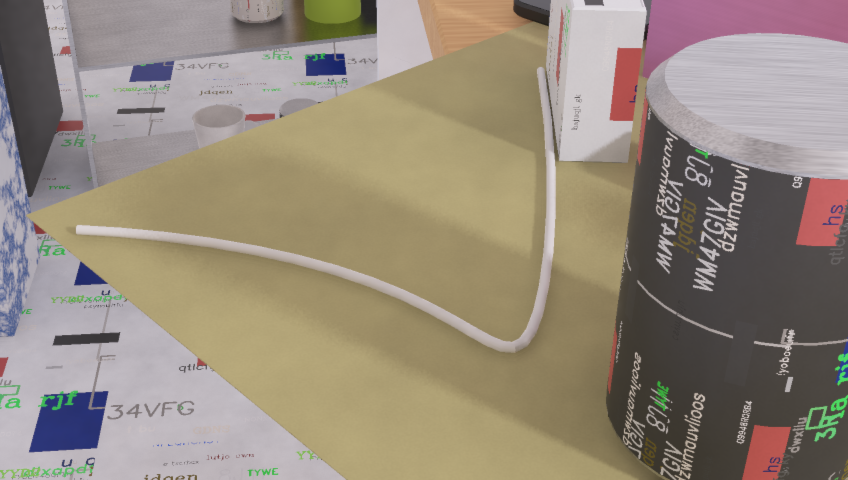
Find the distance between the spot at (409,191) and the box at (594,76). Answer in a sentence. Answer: The distance of the spot at (409,191) from the box at (594,76) is about 0.086 metres.
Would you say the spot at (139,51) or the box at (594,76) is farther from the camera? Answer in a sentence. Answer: Measured from the camera, the farther of the spot at (139,51) and the box at (594,76) is the spot at (139,51).
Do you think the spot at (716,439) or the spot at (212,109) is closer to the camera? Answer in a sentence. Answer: Between the spot at (212,109) and the spot at (716,439), the nearer to the camera turns out to be the spot at (716,439).
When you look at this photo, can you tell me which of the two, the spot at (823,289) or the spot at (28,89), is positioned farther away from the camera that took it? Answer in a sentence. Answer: Looking at the spot at (823,289) and the spot at (28,89), the one further back is the spot at (28,89).
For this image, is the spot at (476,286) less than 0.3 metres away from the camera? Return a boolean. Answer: false
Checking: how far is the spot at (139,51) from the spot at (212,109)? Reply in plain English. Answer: Straight-line distance, the spot at (139,51) to the spot at (212,109): 0.240 metres.
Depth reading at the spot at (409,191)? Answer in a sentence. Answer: In camera coordinates, the spot at (409,191) has a depth of 0.447 metres.
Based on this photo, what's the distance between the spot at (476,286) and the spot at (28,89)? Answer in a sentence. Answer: Measured point to point, the spot at (476,286) and the spot at (28,89) are 1.521 metres apart.
